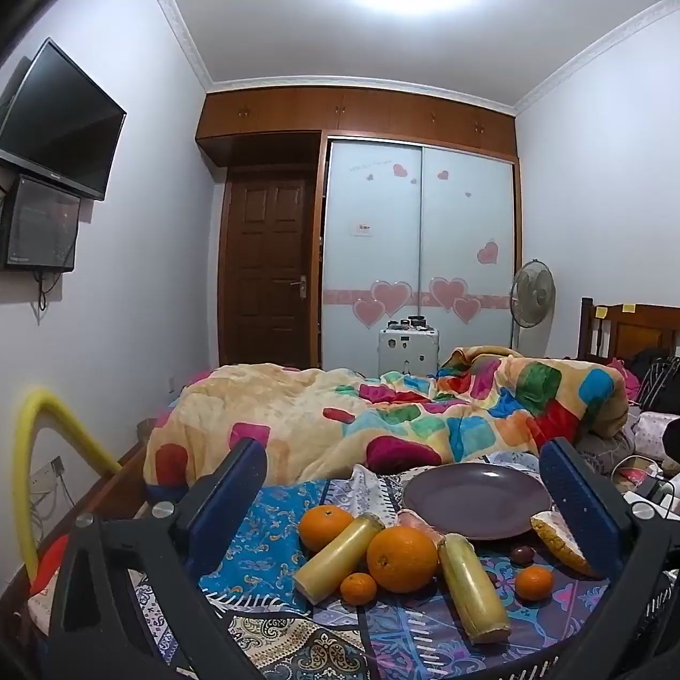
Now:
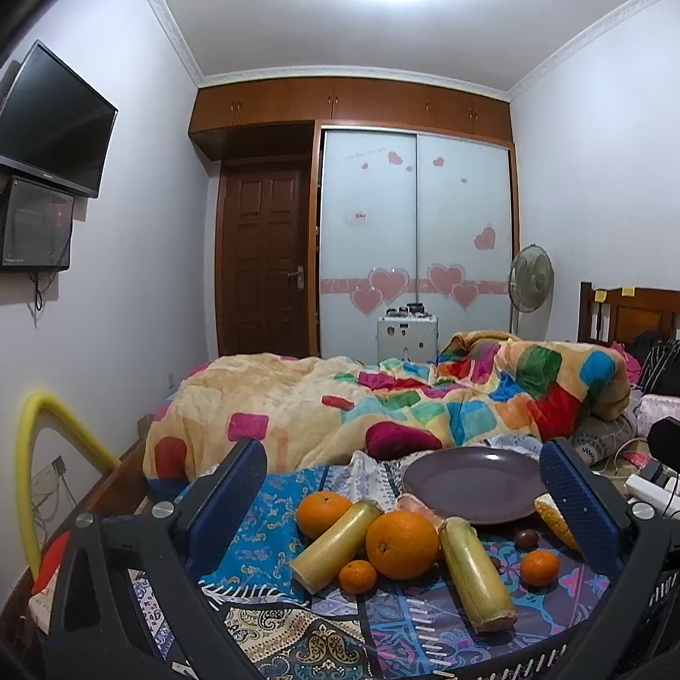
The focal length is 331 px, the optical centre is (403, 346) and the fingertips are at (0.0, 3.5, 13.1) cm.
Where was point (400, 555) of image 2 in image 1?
[400, 569]
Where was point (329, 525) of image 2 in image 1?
[331, 538]
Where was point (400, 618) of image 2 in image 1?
[399, 629]
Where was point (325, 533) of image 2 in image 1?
[327, 547]
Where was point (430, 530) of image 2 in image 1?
[429, 546]
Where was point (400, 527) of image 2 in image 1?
[400, 542]
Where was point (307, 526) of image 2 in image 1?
[309, 539]
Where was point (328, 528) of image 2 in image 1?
[330, 541]
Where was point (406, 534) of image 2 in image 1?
[406, 550]
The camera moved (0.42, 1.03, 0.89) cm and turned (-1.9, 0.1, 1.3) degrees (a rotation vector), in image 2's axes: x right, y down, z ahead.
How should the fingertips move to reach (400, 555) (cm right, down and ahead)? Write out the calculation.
Match in image 1: (400, 569)
Lens distortion: too large to triangulate
Depth ~ 23.3 cm
Right of the camera ~ -0.2 cm
Down from the camera ~ 17.3 cm
Offset = (right, down, depth) - fingertips = (-0.2, 17.3, 23.3) - (0.0, 3.5, 13.1) = (-0.2, 13.8, 10.2) cm
Would closing now pinch that exact spot? no
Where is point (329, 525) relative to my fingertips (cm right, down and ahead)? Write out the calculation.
Match in image 1: (331, 538)
Lens distortion: too large to triangulate
Depth ~ 29.2 cm
Right of the camera ~ -7.5 cm
Down from the camera ~ 18.1 cm
Offset = (right, down, depth) - fingertips = (-7.5, 18.1, 29.2) - (0.0, 3.5, 13.1) = (-7.5, 14.6, 16.1) cm
Would closing now pinch that exact spot? no
